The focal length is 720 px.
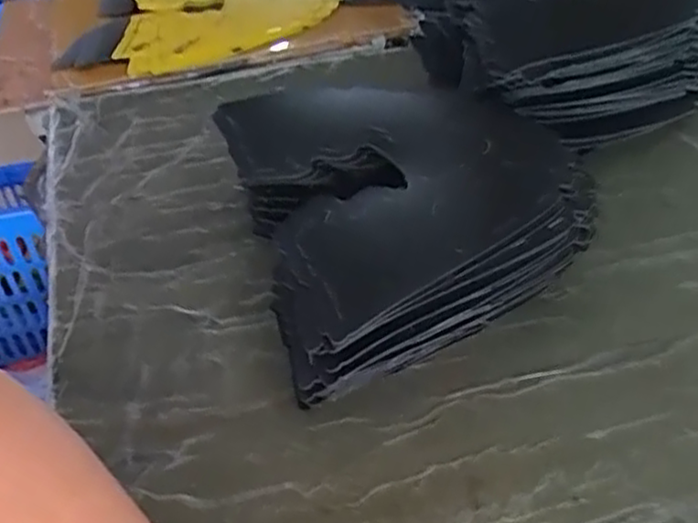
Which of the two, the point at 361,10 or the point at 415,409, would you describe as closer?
the point at 415,409

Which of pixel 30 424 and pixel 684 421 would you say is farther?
pixel 684 421

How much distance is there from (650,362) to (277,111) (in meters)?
0.332

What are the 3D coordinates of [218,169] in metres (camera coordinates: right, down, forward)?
(-0.108, -0.075, 0.601)

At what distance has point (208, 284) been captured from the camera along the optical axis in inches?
19.54

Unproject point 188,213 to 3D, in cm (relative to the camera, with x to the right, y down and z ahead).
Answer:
(-12.4, -3.7, 56.1)

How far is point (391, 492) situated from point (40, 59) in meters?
0.666

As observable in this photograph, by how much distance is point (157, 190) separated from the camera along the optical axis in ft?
1.914

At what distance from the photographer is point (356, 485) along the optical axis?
373 millimetres

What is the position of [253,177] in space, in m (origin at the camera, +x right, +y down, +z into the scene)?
(-0.063, -0.055, 0.482)

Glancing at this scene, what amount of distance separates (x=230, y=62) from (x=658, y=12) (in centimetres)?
40.3

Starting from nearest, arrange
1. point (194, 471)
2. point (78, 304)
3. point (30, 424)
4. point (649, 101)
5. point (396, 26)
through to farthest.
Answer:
point (30, 424) < point (194, 471) < point (78, 304) < point (649, 101) < point (396, 26)

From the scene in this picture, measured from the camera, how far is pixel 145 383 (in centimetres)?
42.8

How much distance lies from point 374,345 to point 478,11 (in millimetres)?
391

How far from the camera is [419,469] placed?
1.247ft

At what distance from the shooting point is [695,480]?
367 mm

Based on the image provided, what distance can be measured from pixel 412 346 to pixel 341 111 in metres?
0.234

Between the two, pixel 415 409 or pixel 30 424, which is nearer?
pixel 30 424

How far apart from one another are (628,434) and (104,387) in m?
0.305

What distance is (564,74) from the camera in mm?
553

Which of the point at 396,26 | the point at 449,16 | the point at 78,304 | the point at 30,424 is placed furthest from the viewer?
the point at 396,26

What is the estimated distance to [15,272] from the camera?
932mm

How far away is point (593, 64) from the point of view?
0.544 metres
